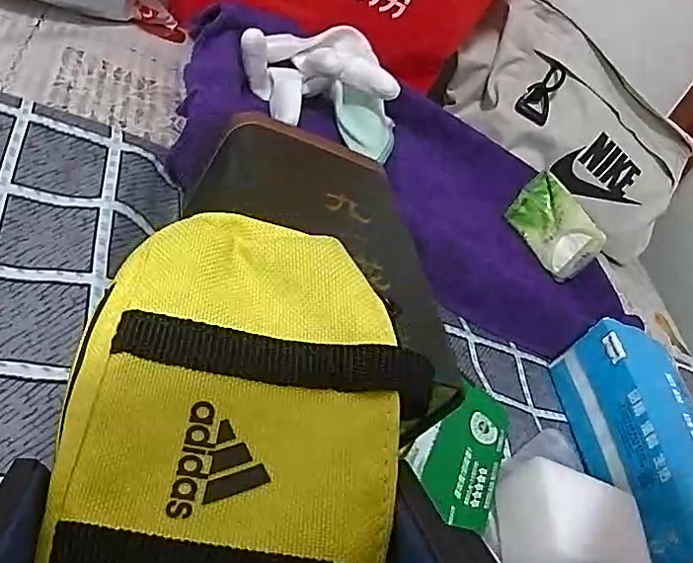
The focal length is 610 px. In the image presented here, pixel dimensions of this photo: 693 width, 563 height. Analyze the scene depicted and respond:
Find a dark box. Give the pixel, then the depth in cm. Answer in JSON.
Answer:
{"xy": [299, 172], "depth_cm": 22.4}

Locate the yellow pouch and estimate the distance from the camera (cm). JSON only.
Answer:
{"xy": [220, 467], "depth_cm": 10.2}

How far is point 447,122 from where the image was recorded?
0.490 metres

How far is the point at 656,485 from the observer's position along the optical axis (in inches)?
11.28

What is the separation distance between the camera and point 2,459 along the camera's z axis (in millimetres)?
146

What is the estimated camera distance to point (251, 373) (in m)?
0.113

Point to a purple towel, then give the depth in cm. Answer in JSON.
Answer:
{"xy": [467, 210], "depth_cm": 45.6}

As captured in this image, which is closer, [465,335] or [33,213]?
[33,213]

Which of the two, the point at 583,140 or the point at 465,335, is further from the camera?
the point at 583,140

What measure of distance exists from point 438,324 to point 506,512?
0.325ft

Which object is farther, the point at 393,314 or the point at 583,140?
the point at 583,140

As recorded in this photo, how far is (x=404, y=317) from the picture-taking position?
202mm

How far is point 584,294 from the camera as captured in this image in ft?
1.509

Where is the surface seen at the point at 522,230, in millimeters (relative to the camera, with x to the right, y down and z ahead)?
(145, -42, 482)

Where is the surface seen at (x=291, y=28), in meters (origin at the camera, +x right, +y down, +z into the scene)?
(-0.033, -0.187, 0.421)

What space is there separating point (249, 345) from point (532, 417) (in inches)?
10.13

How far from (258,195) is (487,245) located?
0.878 feet

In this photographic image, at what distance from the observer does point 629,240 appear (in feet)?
2.056

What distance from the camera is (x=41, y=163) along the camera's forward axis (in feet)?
0.718

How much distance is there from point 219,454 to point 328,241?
0.055m
